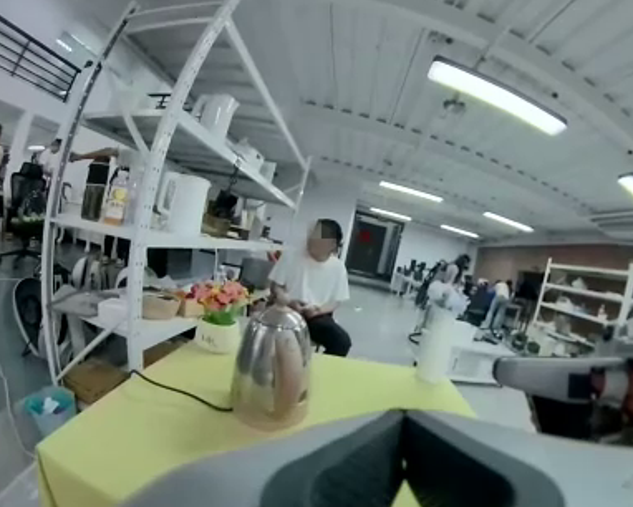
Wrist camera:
**nearer the camera? the surface at (x=217, y=227) or the kettle at (x=270, y=363)**
kettle at (x=270, y=363)

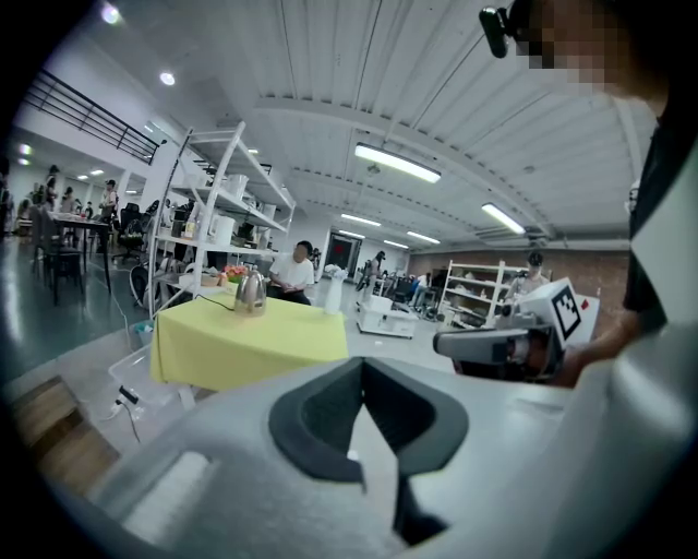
**nearer the camera? the surface at (x=435, y=179) or the kettle at (x=251, y=294)**
kettle at (x=251, y=294)

